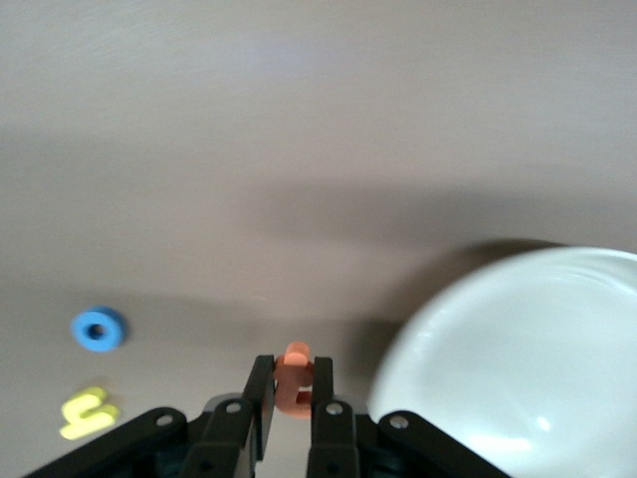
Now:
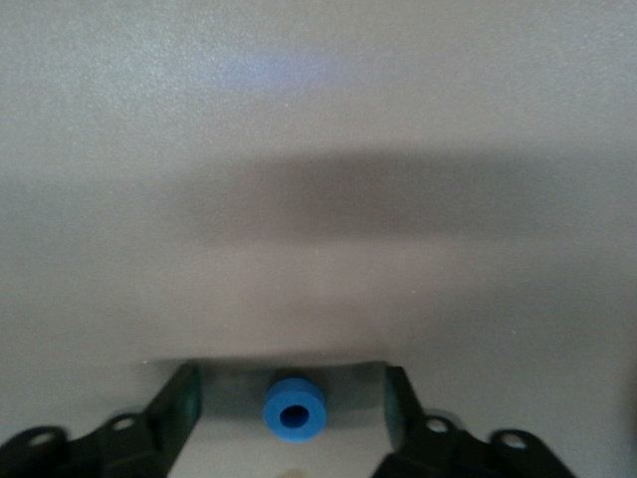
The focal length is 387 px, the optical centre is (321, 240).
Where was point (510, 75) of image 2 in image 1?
[259, 119]
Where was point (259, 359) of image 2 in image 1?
[78, 288]
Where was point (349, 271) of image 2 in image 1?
[145, 234]
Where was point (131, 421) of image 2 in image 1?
on the gripper
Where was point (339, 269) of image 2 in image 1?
[138, 232]
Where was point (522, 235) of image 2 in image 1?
[266, 229]
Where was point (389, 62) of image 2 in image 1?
[177, 96]
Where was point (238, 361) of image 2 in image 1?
[62, 287]
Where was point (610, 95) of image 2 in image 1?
[326, 144]
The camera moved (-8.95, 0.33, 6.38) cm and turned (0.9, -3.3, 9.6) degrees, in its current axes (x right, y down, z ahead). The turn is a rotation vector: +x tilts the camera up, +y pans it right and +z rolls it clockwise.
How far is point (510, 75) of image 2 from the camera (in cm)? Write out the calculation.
In image 1: (259, 119)
Lens distortion: small
With the camera's turn undone = (259, 119) rotated by (-0.9, 3.3, -9.6) degrees = (263, 137)
Parallax in x = 263 − 510 = -247 px
Pixels from centre = 263 − 321 = -58 px
Depth = (focal length × move right − pixels from centre × move ahead) ÷ parallax = (387 × (-8.95) − (-58) × 6.38) ÷ (-247) = (-3463.65 − (-370.04)) ÷ (-247) = -3093.61 ÷ (-247) = 12.5 cm
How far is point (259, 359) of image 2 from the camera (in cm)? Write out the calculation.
In image 1: (78, 288)
Lens distortion: small
With the camera's turn undone = (78, 288) rotated by (-0.9, 3.3, -9.6) degrees = (119, 329)
Parallax in x = 119 − 259 = -140 px
Pixels from centre = 119 − 321 = -202 px
Depth = (focal length × move right − pixels from centre × move ahead) ÷ parallax = (387 × (-8.95) − (-202) × 6.38) ÷ (-140) = (-3463.65 − (-1288.76)) ÷ (-140) = -2174.89 ÷ (-140) = 15.5 cm
